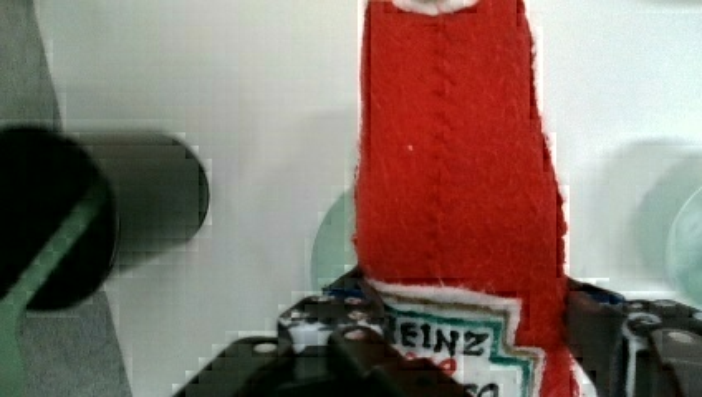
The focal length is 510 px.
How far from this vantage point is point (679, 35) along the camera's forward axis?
17.09 inches

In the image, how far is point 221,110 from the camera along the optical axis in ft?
1.438

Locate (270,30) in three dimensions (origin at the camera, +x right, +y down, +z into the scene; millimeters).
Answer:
(-76, -141, 444)

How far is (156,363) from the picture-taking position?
0.430 m

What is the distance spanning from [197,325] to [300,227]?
0.390 ft

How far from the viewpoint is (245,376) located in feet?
0.309

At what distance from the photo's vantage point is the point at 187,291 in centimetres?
43.4

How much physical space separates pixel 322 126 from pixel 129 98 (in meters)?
0.163

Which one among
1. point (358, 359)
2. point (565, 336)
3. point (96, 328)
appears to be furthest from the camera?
point (96, 328)

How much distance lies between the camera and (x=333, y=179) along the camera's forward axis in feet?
1.459

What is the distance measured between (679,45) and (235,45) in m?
0.379

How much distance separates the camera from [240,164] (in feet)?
1.440

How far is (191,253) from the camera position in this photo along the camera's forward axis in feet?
1.428

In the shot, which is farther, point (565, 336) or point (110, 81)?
point (110, 81)

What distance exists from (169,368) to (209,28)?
0.290 meters

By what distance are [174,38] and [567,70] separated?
0.333 metres

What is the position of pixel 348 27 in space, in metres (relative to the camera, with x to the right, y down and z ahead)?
(-0.009, -0.146, 0.449)

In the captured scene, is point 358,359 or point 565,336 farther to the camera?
point 565,336

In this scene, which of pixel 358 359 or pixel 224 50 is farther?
pixel 224 50

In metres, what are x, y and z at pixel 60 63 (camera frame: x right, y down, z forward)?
(-0.249, -0.108, 0.428)

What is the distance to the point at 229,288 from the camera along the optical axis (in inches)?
17.17

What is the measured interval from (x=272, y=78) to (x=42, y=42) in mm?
192

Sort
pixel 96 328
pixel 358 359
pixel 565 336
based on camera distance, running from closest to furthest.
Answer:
1. pixel 358 359
2. pixel 565 336
3. pixel 96 328
